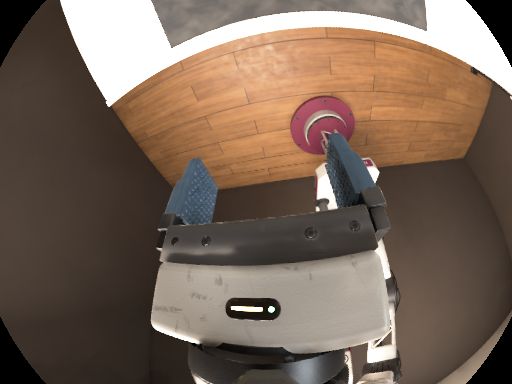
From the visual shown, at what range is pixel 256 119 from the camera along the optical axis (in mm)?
1272

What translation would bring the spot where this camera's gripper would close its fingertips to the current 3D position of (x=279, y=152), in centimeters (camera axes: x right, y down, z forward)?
(20.8, -33.9, 140.2)

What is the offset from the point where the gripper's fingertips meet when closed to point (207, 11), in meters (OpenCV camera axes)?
(-0.098, -0.315, 0.053)

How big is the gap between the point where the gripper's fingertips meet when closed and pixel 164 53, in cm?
36.7

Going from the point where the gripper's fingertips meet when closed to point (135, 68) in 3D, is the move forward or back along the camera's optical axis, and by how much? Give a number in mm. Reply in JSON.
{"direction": "forward", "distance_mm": 131}

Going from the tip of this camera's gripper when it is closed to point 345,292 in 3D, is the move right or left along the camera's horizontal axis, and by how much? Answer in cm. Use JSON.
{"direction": "right", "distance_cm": 2.1}

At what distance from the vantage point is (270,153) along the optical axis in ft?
5.068

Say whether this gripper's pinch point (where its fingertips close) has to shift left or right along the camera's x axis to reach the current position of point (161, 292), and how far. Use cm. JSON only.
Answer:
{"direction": "left", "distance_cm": 4.8}

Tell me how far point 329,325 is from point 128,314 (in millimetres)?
1756

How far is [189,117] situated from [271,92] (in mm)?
683

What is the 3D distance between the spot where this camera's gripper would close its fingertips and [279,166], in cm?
157.4

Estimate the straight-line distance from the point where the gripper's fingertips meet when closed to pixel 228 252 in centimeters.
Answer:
8.2

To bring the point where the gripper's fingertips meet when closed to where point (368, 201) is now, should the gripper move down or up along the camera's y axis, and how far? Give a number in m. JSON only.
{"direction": "down", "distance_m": 0.026}

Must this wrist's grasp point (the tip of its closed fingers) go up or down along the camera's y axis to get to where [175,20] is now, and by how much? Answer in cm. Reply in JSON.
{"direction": "up", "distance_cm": 31.3}

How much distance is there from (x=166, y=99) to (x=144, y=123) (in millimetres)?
357

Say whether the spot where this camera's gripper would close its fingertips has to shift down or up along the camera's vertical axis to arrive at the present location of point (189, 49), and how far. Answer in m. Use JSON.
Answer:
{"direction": "up", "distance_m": 0.274}

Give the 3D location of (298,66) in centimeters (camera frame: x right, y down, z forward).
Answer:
(28.6, -84.5, 91.5)

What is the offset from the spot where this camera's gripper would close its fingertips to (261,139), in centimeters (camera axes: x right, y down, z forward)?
(4.0, -42.8, 129.6)

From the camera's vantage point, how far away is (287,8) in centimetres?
17.9

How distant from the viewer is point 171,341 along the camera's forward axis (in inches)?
38.92
